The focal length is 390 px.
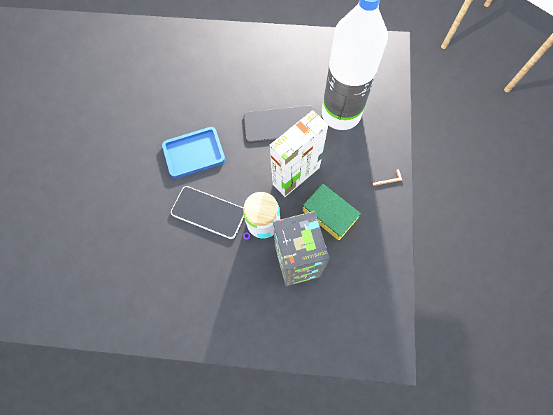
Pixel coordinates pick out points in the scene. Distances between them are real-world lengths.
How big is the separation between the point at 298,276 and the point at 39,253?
51.9 cm

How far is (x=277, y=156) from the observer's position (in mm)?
651

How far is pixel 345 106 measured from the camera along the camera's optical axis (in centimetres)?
76.1

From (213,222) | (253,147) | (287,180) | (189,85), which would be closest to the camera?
(287,180)

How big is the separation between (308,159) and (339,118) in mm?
147

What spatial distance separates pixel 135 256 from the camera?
0.765m

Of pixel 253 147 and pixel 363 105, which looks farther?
pixel 253 147

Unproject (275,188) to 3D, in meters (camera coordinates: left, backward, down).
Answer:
(0.001, -0.805, -0.039)

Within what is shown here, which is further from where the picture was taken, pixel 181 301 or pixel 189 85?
pixel 189 85

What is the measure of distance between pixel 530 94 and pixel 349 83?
5.454 feet

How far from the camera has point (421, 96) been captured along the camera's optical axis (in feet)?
6.236

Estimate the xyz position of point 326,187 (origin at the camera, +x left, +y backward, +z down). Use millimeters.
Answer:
(-98, -768, -40)

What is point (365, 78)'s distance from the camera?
68.5 centimetres

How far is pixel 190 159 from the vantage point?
82.8 cm

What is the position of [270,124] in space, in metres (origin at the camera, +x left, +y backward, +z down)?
(0.012, -0.845, -0.180)

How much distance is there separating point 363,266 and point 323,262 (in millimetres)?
183

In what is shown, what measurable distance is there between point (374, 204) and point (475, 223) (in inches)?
44.07

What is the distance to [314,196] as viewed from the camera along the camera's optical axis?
762mm

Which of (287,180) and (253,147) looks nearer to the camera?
(287,180)

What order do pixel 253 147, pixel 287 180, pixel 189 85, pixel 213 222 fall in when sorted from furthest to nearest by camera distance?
pixel 189 85 → pixel 253 147 → pixel 213 222 → pixel 287 180

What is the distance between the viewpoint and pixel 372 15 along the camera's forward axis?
1.921 feet

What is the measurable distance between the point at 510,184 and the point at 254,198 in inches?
59.58

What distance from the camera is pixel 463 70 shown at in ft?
6.386
